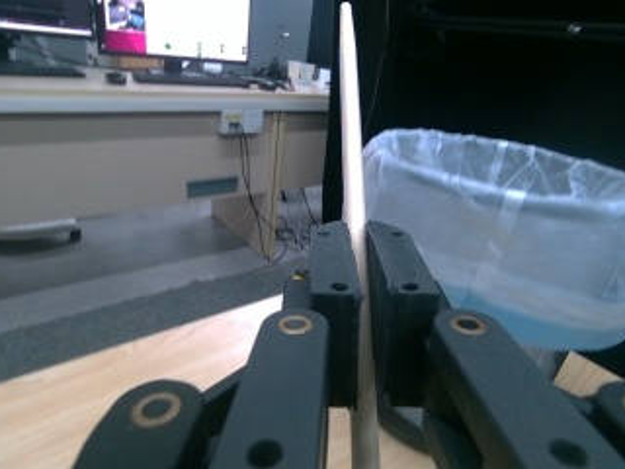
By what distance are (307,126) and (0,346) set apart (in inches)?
52.30

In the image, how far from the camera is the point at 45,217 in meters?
1.36

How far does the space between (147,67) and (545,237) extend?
1.86m

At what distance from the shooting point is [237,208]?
206.7cm

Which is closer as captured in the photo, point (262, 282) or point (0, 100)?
point (0, 100)

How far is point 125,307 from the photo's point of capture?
1.50 meters

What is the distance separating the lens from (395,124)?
5.215 ft

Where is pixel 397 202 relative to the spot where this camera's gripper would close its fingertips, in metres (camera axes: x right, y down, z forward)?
(0.055, -0.032, 0.211)

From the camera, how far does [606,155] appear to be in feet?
3.52

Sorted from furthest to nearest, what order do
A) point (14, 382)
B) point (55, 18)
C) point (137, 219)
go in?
point (137, 219) → point (55, 18) → point (14, 382)

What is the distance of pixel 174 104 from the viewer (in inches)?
56.42

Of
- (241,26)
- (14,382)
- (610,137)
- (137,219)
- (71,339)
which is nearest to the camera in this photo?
(14,382)

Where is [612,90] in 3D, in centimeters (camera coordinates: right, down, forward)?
(73.9, -35.4, 103.6)

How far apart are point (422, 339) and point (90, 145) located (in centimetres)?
149.0

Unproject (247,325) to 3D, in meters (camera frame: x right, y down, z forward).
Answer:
(-0.087, 0.120, 0.561)

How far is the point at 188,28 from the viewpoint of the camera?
1.72m

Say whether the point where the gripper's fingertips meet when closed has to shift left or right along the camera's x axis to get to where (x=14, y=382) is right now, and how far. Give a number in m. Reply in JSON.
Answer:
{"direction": "left", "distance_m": 0.317}

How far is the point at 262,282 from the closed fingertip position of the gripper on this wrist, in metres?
1.68

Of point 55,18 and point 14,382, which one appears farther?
point 55,18

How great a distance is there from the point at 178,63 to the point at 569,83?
1462mm

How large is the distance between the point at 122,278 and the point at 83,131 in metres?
0.61

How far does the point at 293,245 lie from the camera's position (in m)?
2.12

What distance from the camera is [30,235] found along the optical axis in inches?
68.25

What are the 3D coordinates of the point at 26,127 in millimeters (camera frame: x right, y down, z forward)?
(-831, -309, 1223)

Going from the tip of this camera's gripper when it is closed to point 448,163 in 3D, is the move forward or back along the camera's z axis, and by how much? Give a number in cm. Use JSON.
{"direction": "forward", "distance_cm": 36.0}

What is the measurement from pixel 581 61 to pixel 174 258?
5.272 ft
